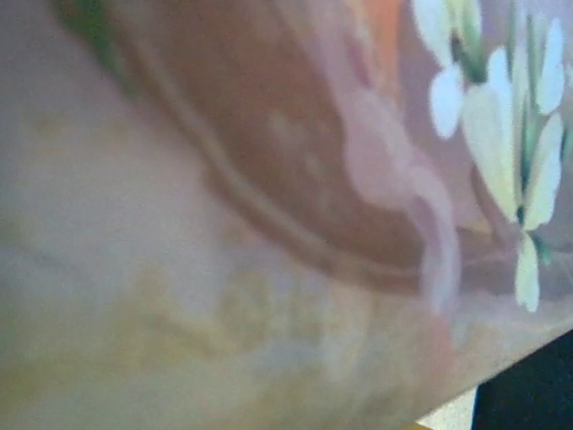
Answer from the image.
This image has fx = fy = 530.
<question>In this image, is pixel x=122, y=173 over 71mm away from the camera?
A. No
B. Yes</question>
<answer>A. No</answer>
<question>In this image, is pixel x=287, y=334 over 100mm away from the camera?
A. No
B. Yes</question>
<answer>A. No</answer>
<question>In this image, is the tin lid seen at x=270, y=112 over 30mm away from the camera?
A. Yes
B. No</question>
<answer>A. Yes</answer>
